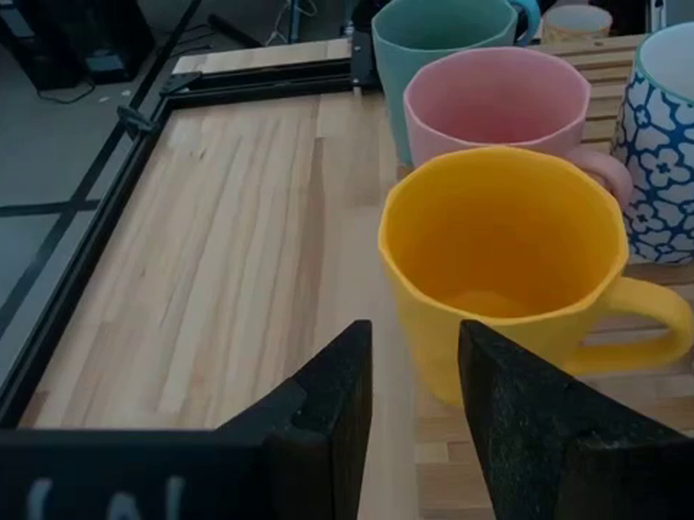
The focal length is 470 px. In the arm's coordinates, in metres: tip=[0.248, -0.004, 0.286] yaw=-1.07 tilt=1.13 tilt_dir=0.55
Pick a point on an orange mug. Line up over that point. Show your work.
Orange mug: at (508, 276)
Spot straight below the gripper: below the picture
Offset right in the picture ≈ 0.045 m
Offset up in the picture ≈ 0.099 m
Picture right, in the arm's axes = (cos(yaw), sin(yaw)) = (cos(-1.07), sin(-1.07)) = (0.480, -0.877)
Picture up, in the arm's axes = (-sin(yaw), cos(yaw)) = (0.877, 0.480)
Move = offset right × picture right + offset up × picture up = 0.045 × (0.480, -0.877) + 0.099 × (0.877, 0.480) = (0.108, 0.008) m
New position = tip + move = (0.248, -0.004) + (0.108, 0.008) = (0.356, 0.004) m
Distance to move = √(0.108² + 0.008²) = 0.108 m
Lined up before moving (within 0.02 m)? 0.108 ≥ 0.02, so no
